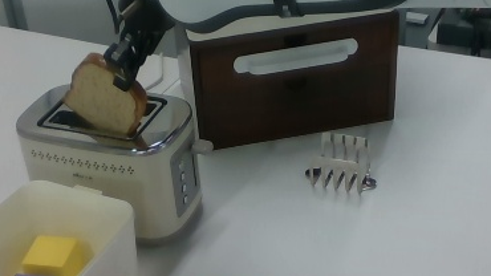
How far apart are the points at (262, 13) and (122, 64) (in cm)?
27.1
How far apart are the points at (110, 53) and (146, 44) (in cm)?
4.9
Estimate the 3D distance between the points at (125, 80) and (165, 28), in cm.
11.5
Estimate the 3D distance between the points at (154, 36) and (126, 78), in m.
0.07
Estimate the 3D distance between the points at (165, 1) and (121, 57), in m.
0.20
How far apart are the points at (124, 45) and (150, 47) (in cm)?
6.1
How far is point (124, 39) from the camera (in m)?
0.97
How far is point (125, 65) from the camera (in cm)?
98.1
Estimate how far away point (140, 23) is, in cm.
94.8
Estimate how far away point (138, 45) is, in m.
0.99
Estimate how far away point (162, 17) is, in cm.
94.4
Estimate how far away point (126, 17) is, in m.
0.95
